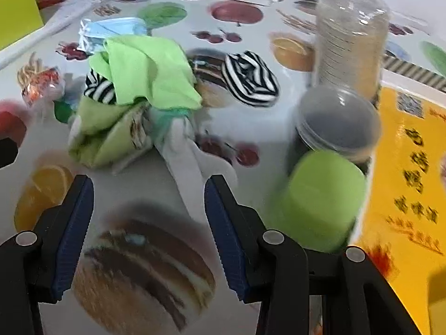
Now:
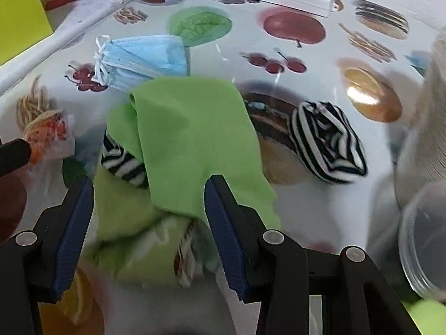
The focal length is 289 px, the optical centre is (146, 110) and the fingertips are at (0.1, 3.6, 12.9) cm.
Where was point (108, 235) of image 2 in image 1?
[89, 130]
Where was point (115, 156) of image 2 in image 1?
[93, 86]
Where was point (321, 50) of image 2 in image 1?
[256, 27]
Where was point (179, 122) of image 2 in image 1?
[139, 58]
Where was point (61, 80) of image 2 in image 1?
[52, 54]
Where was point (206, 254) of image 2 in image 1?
[155, 133]
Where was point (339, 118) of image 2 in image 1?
[255, 59]
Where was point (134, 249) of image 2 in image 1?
[106, 137]
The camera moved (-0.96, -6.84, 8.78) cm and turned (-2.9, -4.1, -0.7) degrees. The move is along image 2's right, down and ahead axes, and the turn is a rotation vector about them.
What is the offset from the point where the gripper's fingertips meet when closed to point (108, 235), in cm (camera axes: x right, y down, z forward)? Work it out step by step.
In image 1: (89, 130)
Lens distortion: too large to triangulate
Estimated depth ≈ 15.7 cm
Right of the camera ≈ -2.2 cm
Down from the camera ≈ 7.3 cm
From the fingertips = (right, down, depth) - fingertips = (-2.2, 7.3, 15.7) - (0.1, 3.6, 12.9) = (-2.3, 3.7, 2.8) cm
Between the fingers? no
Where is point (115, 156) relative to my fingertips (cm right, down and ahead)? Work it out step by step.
In image 1: (93, 86)
Lens distortion: small
Without the rotation = (93, 86) rotated by (2.9, 4.1, 0.7) degrees = (114, 71)
Parallax in y = 71 - 156 = -85 px
Pixels from centre = 71 - 110 = -39 px
Depth = (focal length · move down - pixels from centre · move ahead) / parallax = (289 · (-6.84) - (-39) · 8.78) / (-85) = (-1976.76 - (-342.42)) / (-85) = -1634.34 / (-85) = 19.2 cm
Right of the camera = (x - centre x) · depth / focal length = (115 - 146) · 19.2 / 289 = -2.1 cm
Down from the camera = (y - centre y) · depth / focal length = (156 - 110) · 19.2 / 289 = 3.1 cm
From the fingertips = (right, down, depth) - fingertips = (-2.1, 3.1, 19.2) - (0.1, 3.6, 12.9) = (-2.2, -0.5, 6.3) cm
Between the fingers? no
